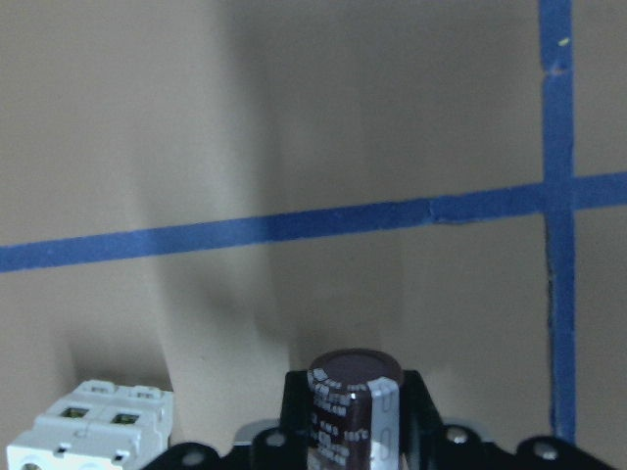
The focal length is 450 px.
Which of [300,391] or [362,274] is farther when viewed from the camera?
[362,274]

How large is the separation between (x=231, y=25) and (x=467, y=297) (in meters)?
0.12

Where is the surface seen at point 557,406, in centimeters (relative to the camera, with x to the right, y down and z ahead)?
(9.0, 6.5, 17.0)

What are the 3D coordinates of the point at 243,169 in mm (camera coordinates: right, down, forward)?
(-26, -23, 159)

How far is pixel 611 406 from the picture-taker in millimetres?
169

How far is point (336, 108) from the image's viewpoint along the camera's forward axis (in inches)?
6.03

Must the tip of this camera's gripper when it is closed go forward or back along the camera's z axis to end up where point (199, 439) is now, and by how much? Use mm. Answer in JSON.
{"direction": "forward", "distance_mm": 21}

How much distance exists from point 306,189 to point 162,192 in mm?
52

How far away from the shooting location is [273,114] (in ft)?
0.51

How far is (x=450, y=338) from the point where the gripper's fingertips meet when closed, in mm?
43

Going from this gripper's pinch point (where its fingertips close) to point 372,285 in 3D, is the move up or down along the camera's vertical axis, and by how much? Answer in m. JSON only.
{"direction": "up", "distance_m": 0.040}

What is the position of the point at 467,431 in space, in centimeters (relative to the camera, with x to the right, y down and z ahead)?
(3.8, 5.0, 11.4)

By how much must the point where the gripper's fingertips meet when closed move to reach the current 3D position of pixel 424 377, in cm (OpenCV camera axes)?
(2.8, -0.4, 1.0)

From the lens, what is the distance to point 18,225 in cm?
16.7

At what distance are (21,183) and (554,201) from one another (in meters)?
0.19

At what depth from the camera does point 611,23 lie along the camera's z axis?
0.471 ft

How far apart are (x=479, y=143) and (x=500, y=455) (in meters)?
0.10

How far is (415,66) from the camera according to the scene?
149mm

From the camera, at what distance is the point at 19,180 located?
0.536 ft

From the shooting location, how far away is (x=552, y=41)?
145 millimetres

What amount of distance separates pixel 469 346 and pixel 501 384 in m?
0.02

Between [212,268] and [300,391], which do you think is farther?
[212,268]

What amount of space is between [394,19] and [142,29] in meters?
0.08

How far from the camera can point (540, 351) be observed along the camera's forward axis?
0.17 meters
